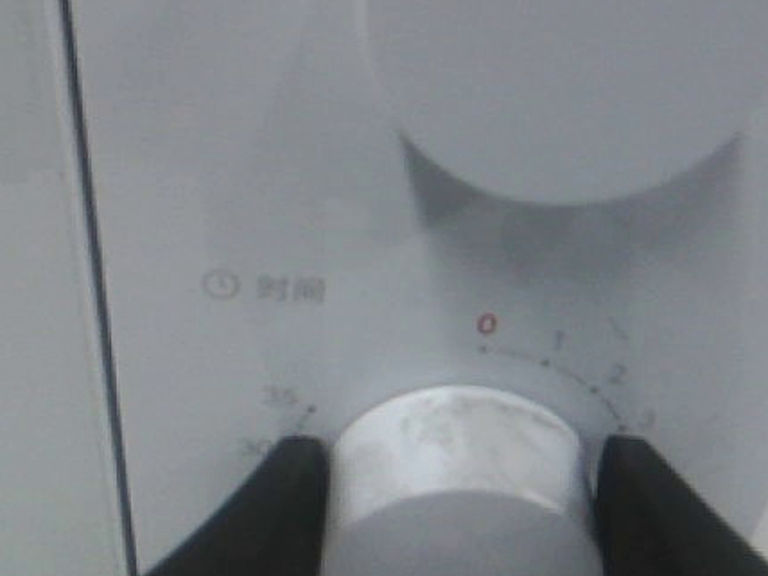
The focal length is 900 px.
Q1. Suppose you list the objects from nearest to farthest relative to the camera. Is the timer knob listed earlier than the power dial?
A1. No

Q2. Trimming the image upward from its lower edge, which of the power dial or the timer knob is the last to be trimmed off?
A2. The power dial

Q3. If this photo were mirrored by mistake, on which side of the power dial would the timer knob appear, right or left?
A3. Right

Q4. To push the power dial off the nearer of the photo's left and right edges, which side of it do I poke, left or right?
A4. Left

Q5. At a constant speed, which of the power dial or the timer knob would the camera reach sooner if heading straight for it?
A5. The power dial

